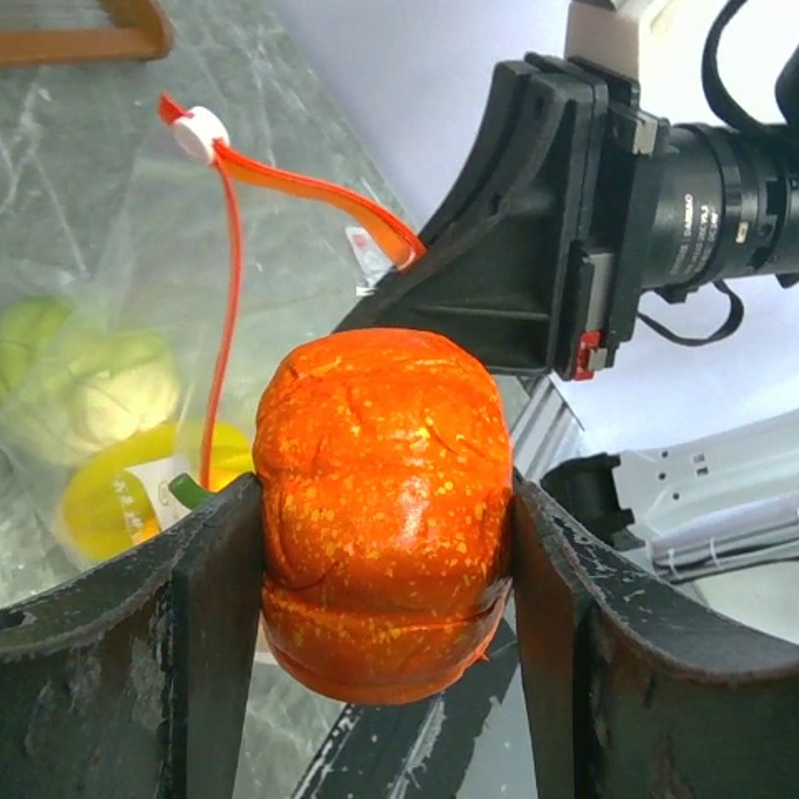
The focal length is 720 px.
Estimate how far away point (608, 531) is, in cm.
55.6
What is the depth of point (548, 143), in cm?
21.6
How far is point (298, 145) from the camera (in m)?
0.687
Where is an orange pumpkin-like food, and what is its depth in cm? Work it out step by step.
Pixel: (380, 453)
Endpoints: (382, 328), (382, 703)
Apparent size = 703 - 328 = 375 px
Actual size ≈ 7.2 cm
Depth = focal length · actual size / apparent size = 720 · 7.2 / 375 = 13.8 cm
